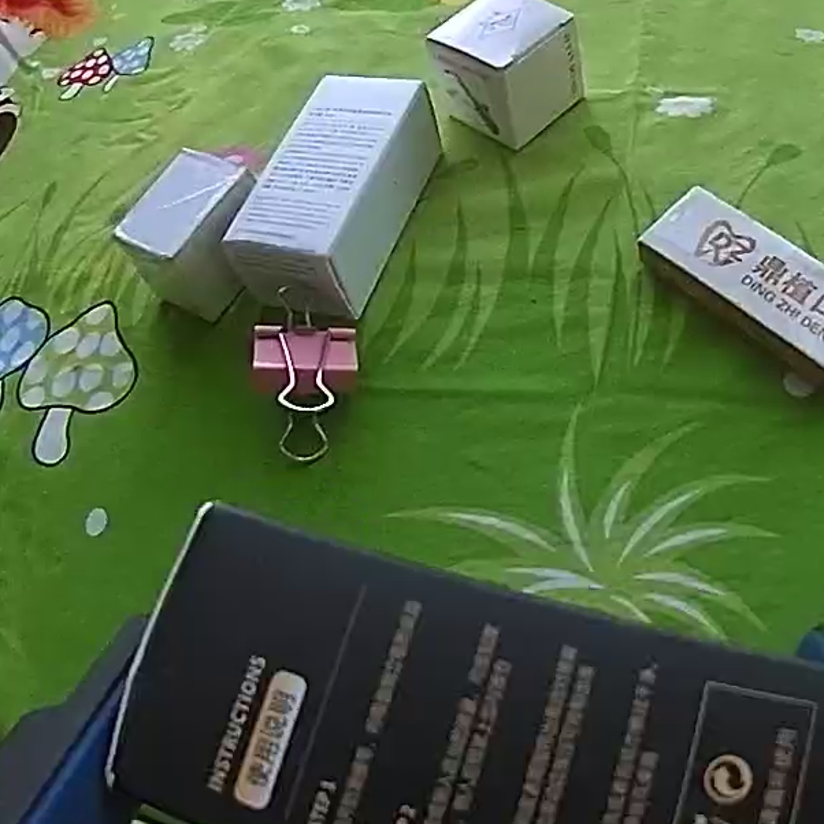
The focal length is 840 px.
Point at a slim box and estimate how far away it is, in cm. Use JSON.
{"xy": [315, 233], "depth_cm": 25.7}
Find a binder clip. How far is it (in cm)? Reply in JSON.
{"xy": [308, 363], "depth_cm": 25.3}
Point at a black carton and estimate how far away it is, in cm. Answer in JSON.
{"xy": [475, 758], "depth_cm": 8.3}
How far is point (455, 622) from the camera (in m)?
0.090
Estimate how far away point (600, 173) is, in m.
0.297
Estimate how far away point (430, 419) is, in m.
0.260
